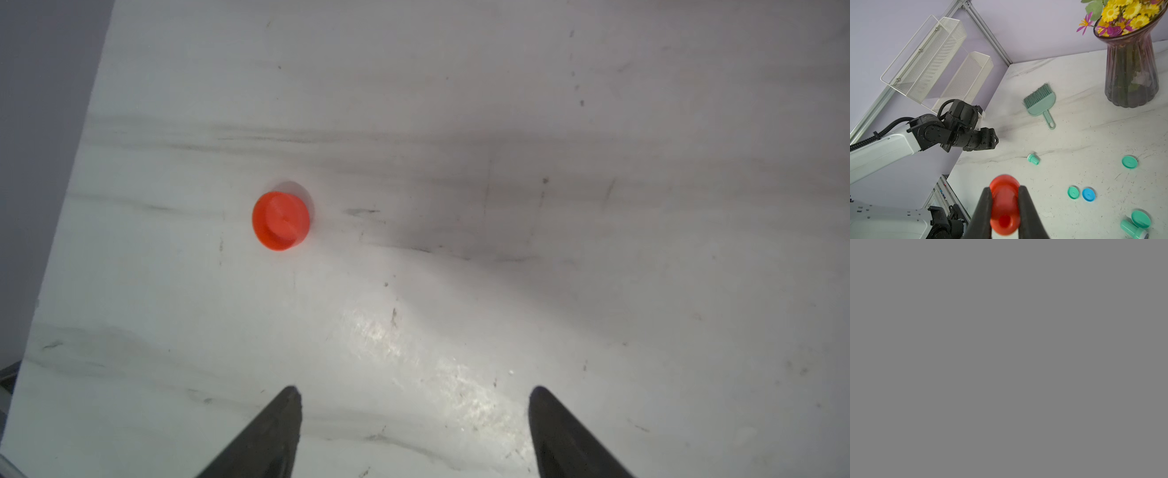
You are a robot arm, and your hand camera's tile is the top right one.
closer to camera (the red stamp near x=1003, y=208 vs the point at x=962, y=67): The red stamp near x=1003, y=208
depth to the point at x=948, y=188: 65.5 centimetres
sensor-to-point at x=969, y=115 distance: 37.4 centimetres
the point at x=948, y=188 / the red stamp near x=1003, y=208 distance: 70.0 centimetres
distance the point at x=927, y=8 to the point at x=881, y=214: 68.0 centimetres
viewer distance to the point at x=927, y=8: 54.5 centimetres
